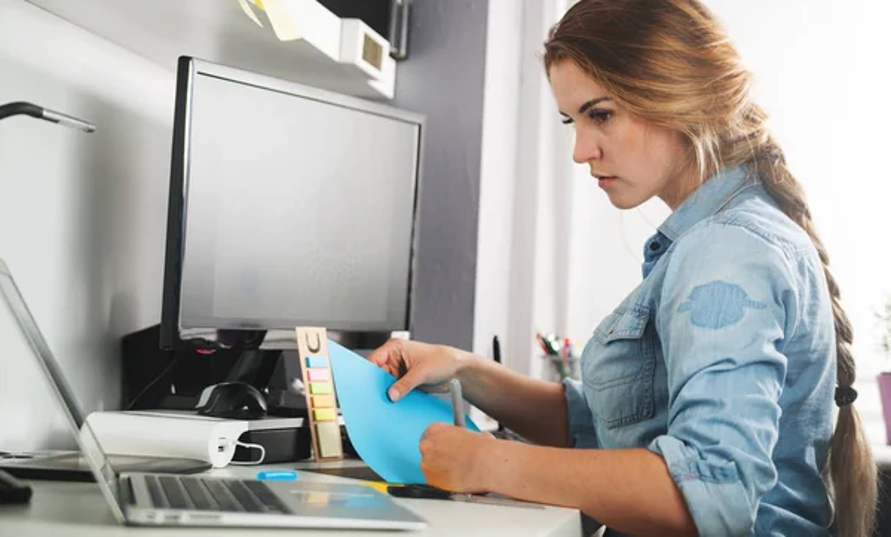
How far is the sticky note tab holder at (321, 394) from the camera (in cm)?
131.6
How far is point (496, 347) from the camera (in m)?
1.937
